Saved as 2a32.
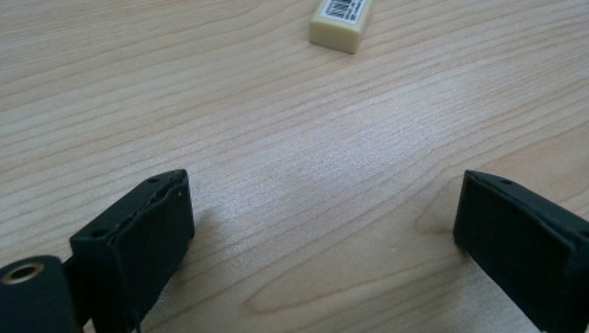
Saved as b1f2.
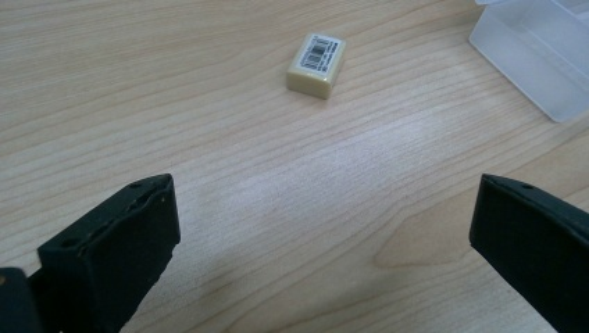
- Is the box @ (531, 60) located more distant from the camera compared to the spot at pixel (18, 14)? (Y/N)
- N
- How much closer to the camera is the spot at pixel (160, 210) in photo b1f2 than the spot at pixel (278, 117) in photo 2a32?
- 4.6 centimeters
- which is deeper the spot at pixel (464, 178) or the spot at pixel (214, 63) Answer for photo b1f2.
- The spot at pixel (214, 63)
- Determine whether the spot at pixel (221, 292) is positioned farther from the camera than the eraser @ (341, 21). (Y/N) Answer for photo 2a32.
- N
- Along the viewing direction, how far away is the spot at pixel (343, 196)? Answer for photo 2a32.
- 10.7 centimeters
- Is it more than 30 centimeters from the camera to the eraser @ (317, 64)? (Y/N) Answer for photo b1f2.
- N
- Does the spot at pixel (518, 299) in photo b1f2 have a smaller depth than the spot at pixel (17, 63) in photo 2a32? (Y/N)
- Y
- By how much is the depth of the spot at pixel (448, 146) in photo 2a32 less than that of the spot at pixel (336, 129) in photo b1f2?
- 3.0 centimeters
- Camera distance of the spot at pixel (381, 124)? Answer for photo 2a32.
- 12.1 centimeters
